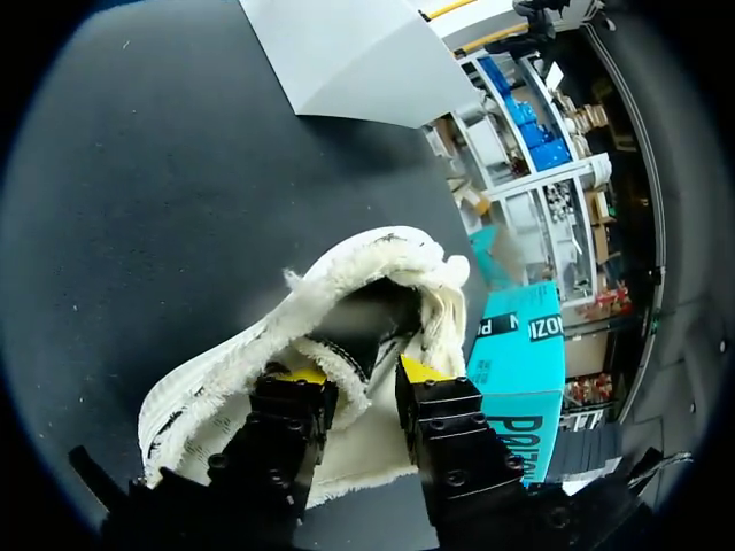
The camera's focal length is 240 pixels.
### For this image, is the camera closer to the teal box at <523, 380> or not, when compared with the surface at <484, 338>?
Yep

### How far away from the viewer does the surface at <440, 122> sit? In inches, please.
About 76in

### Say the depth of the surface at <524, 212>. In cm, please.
About 172cm

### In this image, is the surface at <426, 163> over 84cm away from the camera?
Nope

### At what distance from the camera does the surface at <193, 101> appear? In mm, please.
About 109mm

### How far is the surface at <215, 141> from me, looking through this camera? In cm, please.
About 12cm

